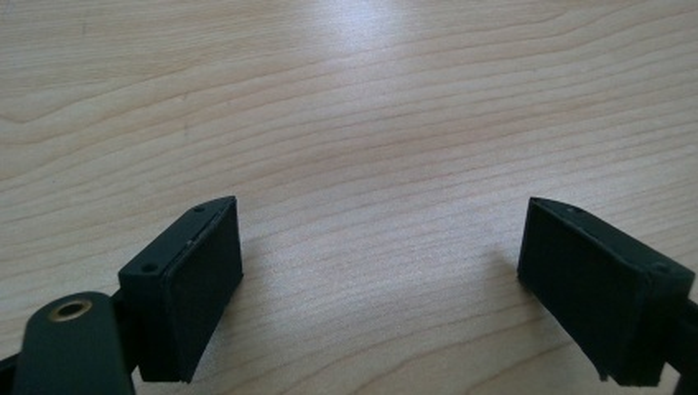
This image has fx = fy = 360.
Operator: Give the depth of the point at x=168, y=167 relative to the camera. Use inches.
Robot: roughly 4.7 inches
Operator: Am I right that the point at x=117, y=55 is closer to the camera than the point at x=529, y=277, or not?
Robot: no
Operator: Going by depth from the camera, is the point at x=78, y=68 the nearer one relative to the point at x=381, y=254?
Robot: no
